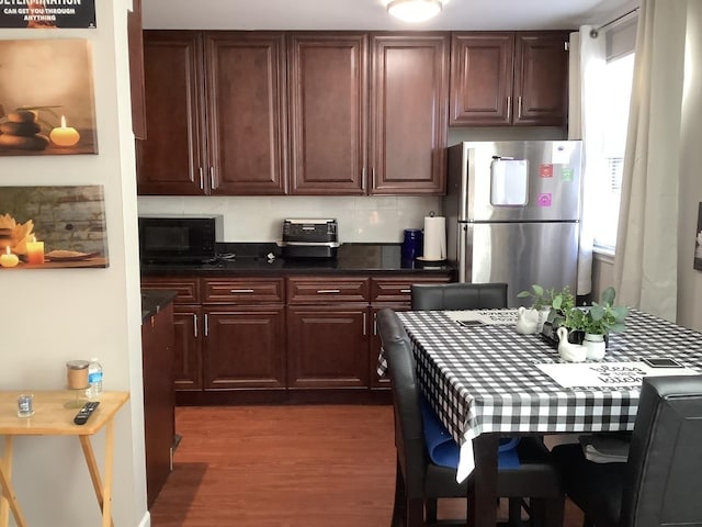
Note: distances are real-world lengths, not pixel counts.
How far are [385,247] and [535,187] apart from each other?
3.82 feet

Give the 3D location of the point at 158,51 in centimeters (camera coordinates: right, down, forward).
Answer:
(-122, -134, 400)

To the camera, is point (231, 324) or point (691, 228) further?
point (231, 324)

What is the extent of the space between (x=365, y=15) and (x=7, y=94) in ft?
7.11

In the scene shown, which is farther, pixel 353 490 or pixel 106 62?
pixel 353 490

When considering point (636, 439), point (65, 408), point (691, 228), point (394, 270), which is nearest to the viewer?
point (636, 439)

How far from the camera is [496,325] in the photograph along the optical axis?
8.49 ft

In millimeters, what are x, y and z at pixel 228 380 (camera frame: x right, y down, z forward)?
(-769, 734, 3975)

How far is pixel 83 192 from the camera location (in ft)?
7.23

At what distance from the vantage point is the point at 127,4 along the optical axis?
2.30 meters

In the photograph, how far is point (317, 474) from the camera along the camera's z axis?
3.07m

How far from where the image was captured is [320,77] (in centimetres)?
404

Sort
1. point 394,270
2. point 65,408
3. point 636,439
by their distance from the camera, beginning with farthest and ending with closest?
1. point 394,270
2. point 65,408
3. point 636,439

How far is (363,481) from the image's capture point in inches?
118

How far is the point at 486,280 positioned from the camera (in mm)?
3834

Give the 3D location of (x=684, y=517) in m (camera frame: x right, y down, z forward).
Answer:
(0.87, 0.66, 1.65)

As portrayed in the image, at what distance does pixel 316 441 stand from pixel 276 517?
79 centimetres

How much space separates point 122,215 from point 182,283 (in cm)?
170

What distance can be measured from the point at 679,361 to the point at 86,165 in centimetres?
212

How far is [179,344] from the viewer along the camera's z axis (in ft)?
12.9

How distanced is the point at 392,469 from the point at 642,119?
2086 millimetres

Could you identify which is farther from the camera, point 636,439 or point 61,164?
point 61,164

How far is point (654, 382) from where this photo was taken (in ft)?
5.12
